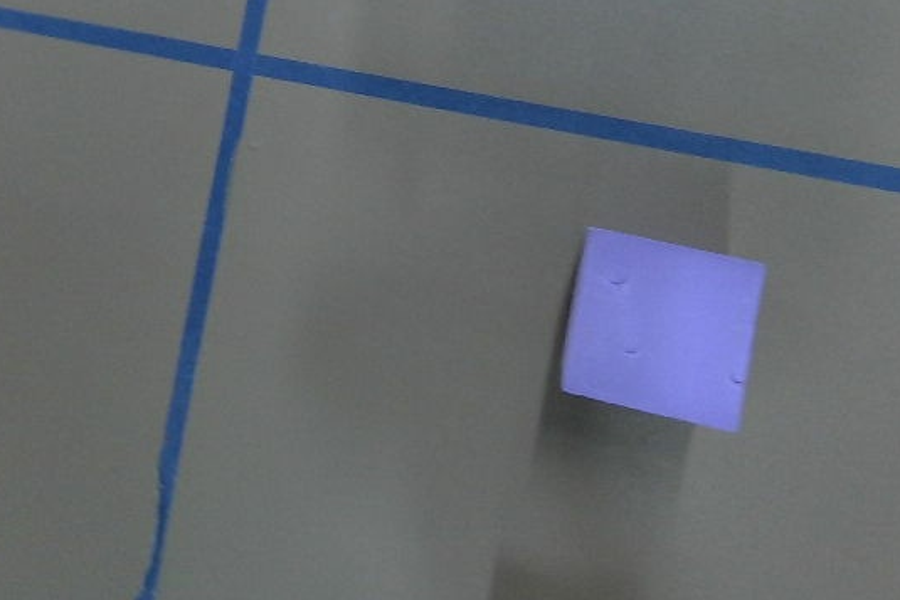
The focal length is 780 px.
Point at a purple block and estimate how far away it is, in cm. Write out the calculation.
Position in the image: (665, 311)
Edge pixels: (573, 309), (750, 348)
Apparent span = √((750 − 573)² + (348 − 309)²) = 181 px
True span ≈ 6.3 cm
Depth = focal length × true span / apparent span = 780 × 6.3 / 181 = 27.1 cm
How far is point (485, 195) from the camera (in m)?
0.350
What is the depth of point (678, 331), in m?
0.277
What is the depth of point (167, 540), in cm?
36.8
